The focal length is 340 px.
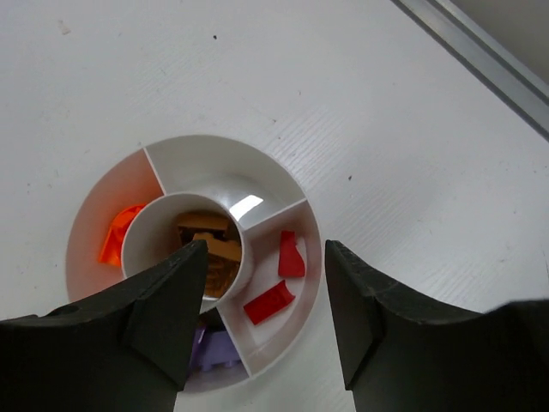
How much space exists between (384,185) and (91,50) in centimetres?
30.6

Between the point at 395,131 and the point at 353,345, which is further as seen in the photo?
the point at 395,131

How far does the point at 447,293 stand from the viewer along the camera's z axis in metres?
0.280

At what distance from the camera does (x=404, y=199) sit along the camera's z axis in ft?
0.970

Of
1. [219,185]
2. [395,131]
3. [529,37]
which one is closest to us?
[219,185]

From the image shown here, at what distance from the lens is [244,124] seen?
1.009ft

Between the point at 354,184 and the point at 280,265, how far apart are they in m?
0.106

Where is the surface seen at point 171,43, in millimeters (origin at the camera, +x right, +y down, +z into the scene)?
(-102, -163, 323)

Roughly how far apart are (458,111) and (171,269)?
0.312 meters

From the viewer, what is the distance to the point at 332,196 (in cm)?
29.5

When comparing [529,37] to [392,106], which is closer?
[392,106]

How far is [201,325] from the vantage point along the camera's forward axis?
0.659 feet

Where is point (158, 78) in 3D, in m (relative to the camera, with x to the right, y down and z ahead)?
(-0.112, -0.125, 0.316)

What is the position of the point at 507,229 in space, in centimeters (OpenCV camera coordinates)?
(20.2, 1.6, 29.1)

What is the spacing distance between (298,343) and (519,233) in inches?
8.43

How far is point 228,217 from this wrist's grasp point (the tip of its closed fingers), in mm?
52

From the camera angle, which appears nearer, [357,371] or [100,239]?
[357,371]

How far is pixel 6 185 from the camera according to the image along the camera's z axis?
0.960 ft

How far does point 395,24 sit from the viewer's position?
1.088 ft

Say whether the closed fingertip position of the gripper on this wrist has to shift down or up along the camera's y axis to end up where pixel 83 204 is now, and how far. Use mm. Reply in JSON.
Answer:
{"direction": "up", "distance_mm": 20}

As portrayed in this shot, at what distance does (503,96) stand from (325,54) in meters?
0.186

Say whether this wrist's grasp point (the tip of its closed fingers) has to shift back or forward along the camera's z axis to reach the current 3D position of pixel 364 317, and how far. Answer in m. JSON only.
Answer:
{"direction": "back", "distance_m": 0.065}

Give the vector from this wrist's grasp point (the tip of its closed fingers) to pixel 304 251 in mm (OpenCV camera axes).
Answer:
(25, 13, 93)

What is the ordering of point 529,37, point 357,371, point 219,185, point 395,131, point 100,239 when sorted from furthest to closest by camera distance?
1. point 529,37
2. point 395,131
3. point 219,185
4. point 100,239
5. point 357,371

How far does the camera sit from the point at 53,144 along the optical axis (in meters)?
0.301

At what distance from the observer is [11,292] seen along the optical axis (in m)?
0.275

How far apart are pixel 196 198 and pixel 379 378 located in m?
0.129
